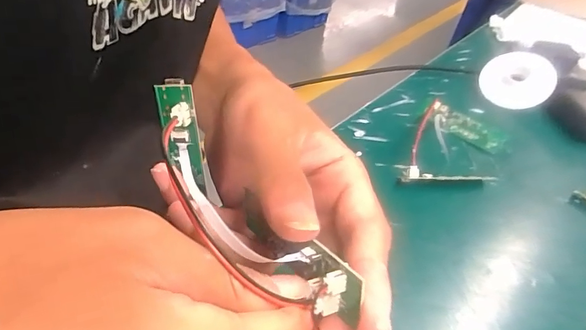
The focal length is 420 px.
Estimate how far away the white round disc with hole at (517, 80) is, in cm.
46.8
